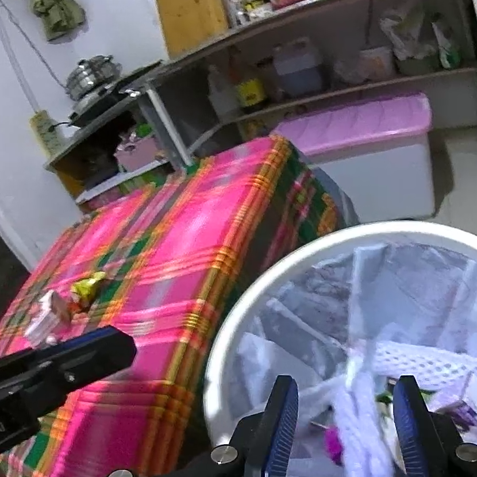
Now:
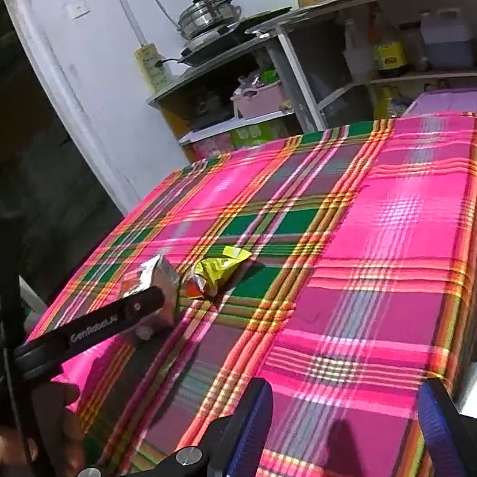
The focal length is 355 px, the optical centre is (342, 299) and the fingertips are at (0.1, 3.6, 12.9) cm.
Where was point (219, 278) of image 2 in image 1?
[88, 293]
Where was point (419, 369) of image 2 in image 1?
[184, 313]
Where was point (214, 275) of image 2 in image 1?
[84, 291]
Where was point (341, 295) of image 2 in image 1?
[152, 285]
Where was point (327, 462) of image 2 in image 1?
[128, 378]
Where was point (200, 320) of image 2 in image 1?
[78, 324]
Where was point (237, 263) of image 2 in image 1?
[98, 281]
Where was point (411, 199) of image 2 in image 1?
[206, 214]
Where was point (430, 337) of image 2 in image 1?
[192, 294]
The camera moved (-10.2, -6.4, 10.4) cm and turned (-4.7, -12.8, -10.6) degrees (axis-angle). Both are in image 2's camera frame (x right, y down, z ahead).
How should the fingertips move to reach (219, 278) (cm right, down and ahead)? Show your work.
Match in image 1: (88, 293)
Lens distortion: too large to triangulate
Depth: about 26.5 cm
Right of the camera: about -9.6 cm
Down from the camera: about -1.6 cm
Offset = (right, down, depth) - fingertips = (-9.6, -1.6, 26.5) - (0.1, 3.6, 12.9) = (-9.7, -5.2, 13.6) cm
Between the fingers? no
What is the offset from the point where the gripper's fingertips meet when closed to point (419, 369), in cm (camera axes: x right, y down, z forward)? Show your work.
Match in image 1: (184, 313)
Lens distortion: too large to triangulate
Depth: about 17.5 cm
Right of the camera: about 3.9 cm
Down from the camera: about 3.6 cm
Offset = (right, down, depth) - fingertips = (3.9, 3.6, 17.5) - (0.1, 3.6, 12.9) = (3.8, 0.0, 4.6) cm
Between the fingers? no
